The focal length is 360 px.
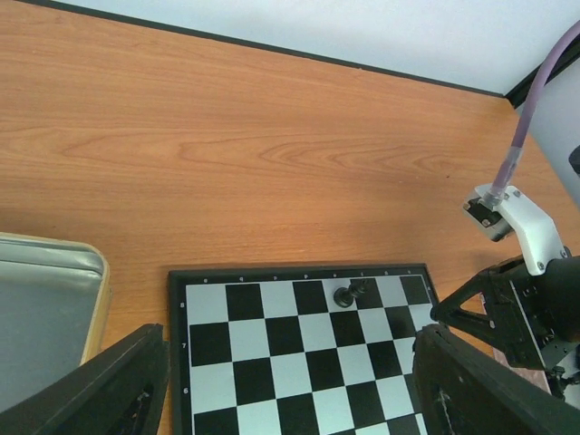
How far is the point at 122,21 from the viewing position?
44.7 cm

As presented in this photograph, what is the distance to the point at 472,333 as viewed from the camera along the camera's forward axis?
293 millimetres

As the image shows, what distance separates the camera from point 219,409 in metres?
0.258

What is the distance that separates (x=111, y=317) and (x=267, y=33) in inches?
18.47

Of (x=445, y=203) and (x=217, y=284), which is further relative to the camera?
(x=445, y=203)

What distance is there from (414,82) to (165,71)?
0.437m

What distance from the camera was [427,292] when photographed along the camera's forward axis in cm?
38.5

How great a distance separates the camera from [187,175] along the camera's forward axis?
1.198 ft

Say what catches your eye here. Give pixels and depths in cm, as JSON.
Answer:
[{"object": "board", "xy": [299, 363], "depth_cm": 29.6}]

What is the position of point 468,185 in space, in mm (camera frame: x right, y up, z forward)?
(276, 51, 538)

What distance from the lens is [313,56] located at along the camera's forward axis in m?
0.585

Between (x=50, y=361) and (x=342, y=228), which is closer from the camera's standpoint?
(x=50, y=361)

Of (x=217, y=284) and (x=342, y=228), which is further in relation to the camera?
(x=342, y=228)

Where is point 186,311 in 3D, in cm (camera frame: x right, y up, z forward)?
(-8.1, -7.4, 28.4)

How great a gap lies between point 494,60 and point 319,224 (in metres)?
0.576

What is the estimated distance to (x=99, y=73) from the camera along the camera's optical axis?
0.388 meters

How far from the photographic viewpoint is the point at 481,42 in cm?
64.8
